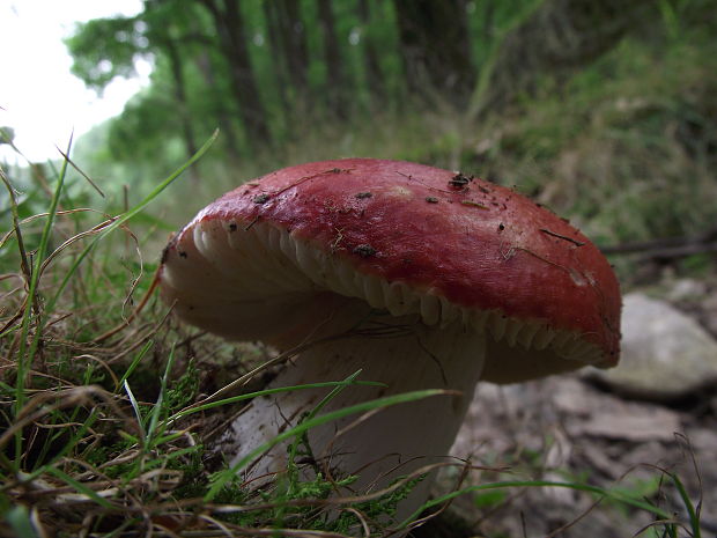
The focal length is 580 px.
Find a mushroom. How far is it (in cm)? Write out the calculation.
Location: (389, 301)
Endpoints: (163, 294), (618, 311)
Size in pixels = sqrt((618 - 163)**2 + (311 - 294)**2) = 455 px
Real size ~ 10.0 cm
Distance = focal length * real size / size in pixels = 580 * 10.0 / 455 = 12.7 cm
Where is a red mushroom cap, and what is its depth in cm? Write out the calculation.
Location: (443, 252)
Endpoints: (242, 186), (620, 308)
Size in pixels = sqrt((620 - 242)**2 + (308 - 186)**2) = 397 px
Real size ~ 8.1 cm
Distance = focal length * real size / size in pixels = 580 * 8.1 / 397 = 11.8 cm
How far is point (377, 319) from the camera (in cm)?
14.8
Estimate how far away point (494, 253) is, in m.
0.115
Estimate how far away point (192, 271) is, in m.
0.140
